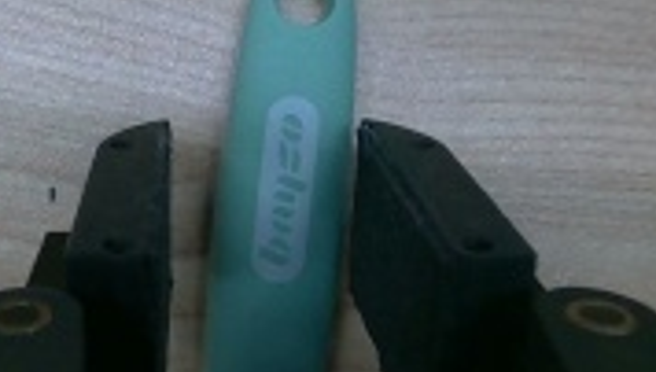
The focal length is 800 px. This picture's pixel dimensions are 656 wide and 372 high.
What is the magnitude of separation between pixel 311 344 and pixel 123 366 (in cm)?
2.7

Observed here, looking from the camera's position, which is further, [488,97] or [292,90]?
[488,97]

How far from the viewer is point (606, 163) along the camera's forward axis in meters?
0.124

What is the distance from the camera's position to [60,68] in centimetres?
11.0

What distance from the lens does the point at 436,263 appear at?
0.073 metres

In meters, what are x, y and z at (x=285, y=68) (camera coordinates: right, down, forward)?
(-0.005, -0.014, 0.093)

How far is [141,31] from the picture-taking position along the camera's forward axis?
4.40 inches

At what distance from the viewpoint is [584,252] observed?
4.86 inches

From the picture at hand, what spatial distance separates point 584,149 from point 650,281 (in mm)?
21

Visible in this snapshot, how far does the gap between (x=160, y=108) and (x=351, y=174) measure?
0.033 metres

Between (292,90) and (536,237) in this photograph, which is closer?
(292,90)

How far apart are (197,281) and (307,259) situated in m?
0.020

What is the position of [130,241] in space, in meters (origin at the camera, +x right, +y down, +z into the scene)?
(-0.018, 0.005, 0.070)

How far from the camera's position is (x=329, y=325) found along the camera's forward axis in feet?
0.314

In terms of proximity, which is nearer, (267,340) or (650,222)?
(267,340)

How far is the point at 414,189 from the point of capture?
0.266 feet

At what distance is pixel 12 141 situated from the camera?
0.358ft

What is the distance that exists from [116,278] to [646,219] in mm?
85

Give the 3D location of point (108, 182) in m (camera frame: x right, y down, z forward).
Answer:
(-0.022, 0.000, 0.079)

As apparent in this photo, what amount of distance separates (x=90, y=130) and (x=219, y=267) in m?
0.033

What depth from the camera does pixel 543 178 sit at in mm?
122
